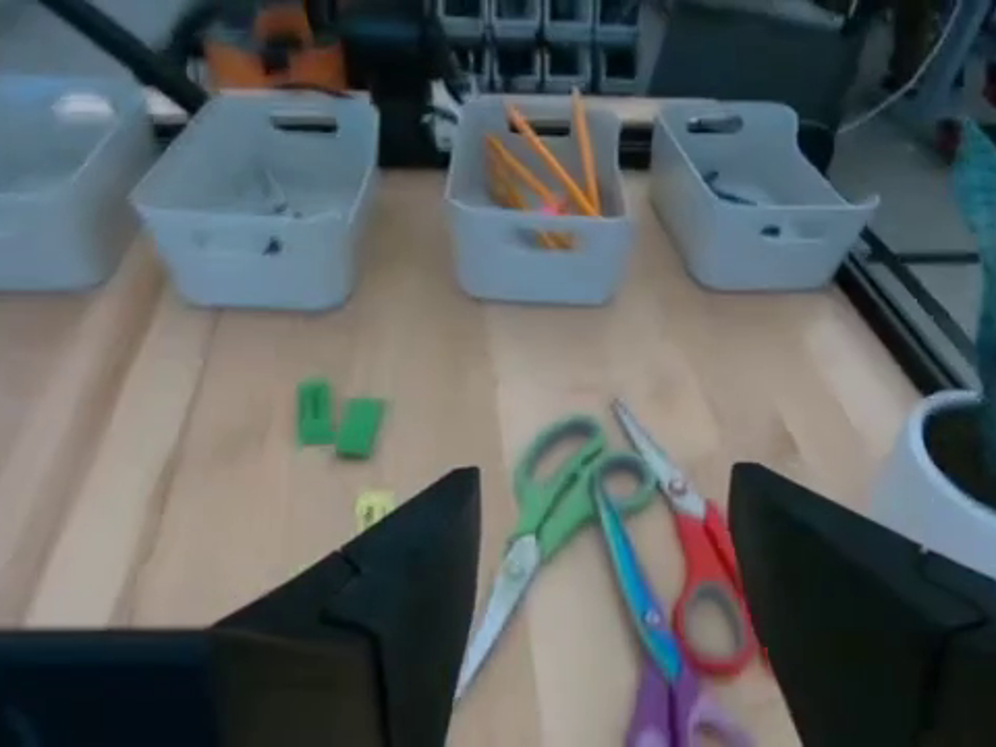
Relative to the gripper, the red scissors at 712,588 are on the right.
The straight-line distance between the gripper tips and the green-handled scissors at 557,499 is 274 mm.
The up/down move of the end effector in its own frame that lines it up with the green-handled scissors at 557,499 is 141 mm down.
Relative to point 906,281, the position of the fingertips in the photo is lower.
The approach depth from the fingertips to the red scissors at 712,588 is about 192 mm.
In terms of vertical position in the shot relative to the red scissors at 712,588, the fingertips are further up.
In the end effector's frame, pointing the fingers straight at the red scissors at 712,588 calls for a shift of 80 mm right and 169 mm down.
